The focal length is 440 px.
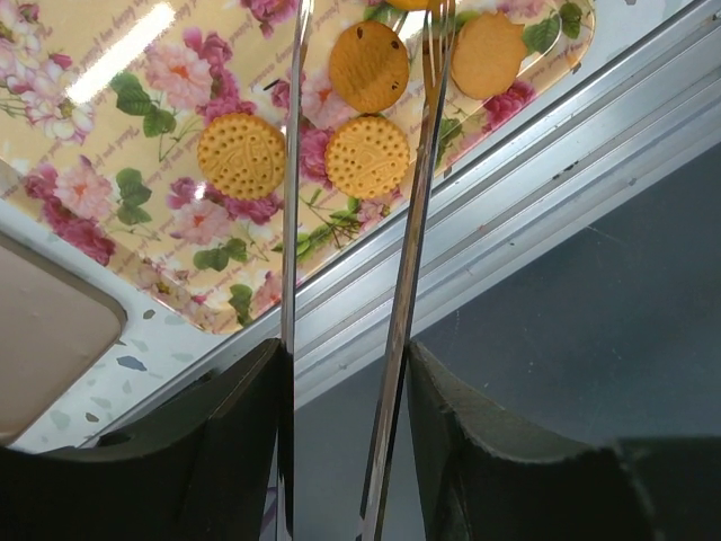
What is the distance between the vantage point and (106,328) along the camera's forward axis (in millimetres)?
302

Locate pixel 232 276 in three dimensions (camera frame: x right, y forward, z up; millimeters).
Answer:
(-90, 293, -2)

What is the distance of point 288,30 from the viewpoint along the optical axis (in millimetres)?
216

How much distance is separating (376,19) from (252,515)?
0.219 m

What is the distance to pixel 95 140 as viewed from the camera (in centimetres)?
23.4

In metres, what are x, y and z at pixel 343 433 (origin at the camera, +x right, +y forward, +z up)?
(-0.022, 0.395, -0.143)

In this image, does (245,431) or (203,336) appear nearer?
(245,431)

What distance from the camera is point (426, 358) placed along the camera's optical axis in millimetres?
120

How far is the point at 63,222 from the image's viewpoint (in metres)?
0.249

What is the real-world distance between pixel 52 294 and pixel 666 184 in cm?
41.1

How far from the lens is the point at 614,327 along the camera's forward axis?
35.9cm

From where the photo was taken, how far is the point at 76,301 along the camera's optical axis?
28.5cm

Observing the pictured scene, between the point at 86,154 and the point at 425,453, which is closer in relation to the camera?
the point at 425,453

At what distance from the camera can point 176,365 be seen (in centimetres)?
33.5

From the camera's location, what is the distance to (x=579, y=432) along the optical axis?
438 mm

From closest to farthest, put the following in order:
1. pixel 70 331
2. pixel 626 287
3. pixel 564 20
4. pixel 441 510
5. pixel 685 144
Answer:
pixel 441 510 < pixel 564 20 < pixel 685 144 < pixel 70 331 < pixel 626 287

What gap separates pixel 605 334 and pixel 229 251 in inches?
11.97

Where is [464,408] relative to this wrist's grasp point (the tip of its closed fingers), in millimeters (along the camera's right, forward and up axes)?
(27, -61, -2)

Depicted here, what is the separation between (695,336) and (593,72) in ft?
0.862

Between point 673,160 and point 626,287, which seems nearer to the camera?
point 673,160

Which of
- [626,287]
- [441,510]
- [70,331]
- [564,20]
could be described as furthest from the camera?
[626,287]

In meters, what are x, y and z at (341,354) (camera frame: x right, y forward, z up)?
(-0.020, 0.344, -0.063)

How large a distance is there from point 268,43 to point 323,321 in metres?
0.186

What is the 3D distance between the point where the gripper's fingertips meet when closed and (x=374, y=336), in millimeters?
190

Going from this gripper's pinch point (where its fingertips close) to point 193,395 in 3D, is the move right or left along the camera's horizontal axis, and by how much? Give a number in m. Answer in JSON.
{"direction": "left", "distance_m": 0.029}

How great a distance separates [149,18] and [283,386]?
187mm

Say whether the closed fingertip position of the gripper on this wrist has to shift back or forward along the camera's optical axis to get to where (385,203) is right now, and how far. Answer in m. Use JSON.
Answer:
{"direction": "forward", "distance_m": 0.118}
